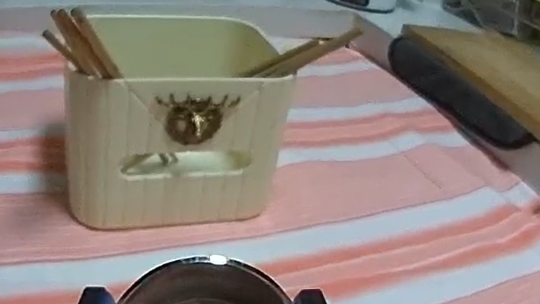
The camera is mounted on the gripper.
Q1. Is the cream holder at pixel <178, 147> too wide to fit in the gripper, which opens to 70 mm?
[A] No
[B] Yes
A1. [B]

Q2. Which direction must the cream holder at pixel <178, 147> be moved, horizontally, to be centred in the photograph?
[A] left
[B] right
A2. [B]

